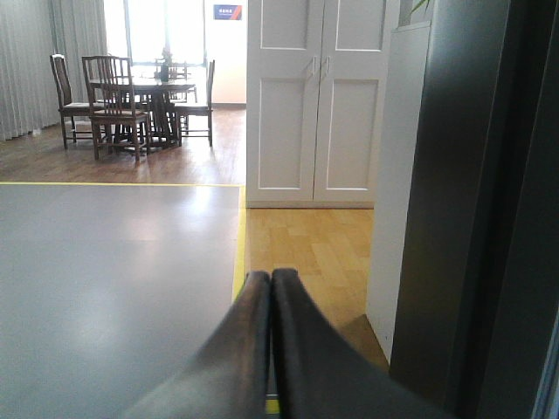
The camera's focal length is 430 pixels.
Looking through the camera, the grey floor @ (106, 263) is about 2.17 meters away.
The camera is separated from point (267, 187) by 2.66 meters.
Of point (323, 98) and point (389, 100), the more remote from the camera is point (323, 98).
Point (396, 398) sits 0.06 meters from the camera.
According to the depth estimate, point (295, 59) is 2.44 meters from the camera.
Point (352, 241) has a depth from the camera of 2.25 meters.
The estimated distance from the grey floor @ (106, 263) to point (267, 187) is 1.02 meters.
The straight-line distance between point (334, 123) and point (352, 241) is 0.73 meters.
